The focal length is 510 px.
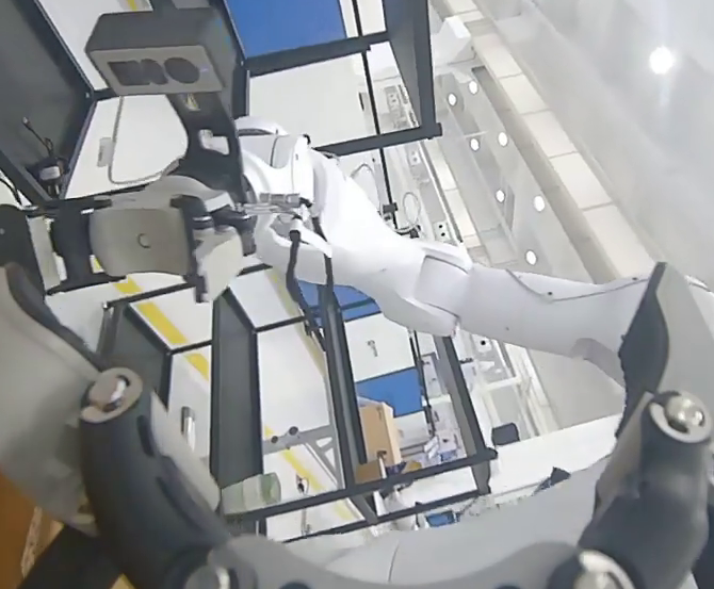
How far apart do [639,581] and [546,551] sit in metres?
0.01

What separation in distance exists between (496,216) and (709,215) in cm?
229.3

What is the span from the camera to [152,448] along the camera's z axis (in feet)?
0.25

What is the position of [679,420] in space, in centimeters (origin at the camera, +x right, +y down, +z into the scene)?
(4.9, 1.9, 7.4)

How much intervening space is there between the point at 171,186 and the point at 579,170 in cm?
567.5

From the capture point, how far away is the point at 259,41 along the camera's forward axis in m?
2.92

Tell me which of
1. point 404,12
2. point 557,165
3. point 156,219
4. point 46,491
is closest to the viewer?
point 46,491

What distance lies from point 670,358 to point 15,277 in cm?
12.3

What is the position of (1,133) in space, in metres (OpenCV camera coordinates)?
(-0.564, -0.254, 0.818)

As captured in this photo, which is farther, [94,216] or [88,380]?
[94,216]

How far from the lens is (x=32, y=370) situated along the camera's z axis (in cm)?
8.1

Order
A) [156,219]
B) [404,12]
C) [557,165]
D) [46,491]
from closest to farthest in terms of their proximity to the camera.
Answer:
[46,491] → [156,219] → [404,12] → [557,165]

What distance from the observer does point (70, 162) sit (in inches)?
39.40

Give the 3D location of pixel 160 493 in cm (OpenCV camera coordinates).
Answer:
(-2.5, 2.6, 7.0)

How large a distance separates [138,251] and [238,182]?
0.280 feet

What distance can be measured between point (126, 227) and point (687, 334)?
269mm

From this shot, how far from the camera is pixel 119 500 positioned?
6.9 cm

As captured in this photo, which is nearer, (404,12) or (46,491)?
(46,491)

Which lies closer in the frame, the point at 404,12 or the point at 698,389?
the point at 698,389

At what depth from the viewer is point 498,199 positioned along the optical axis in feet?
19.71

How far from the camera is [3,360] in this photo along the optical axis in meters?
0.08

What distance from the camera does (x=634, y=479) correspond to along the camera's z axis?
2.80 inches

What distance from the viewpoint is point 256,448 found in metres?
1.64
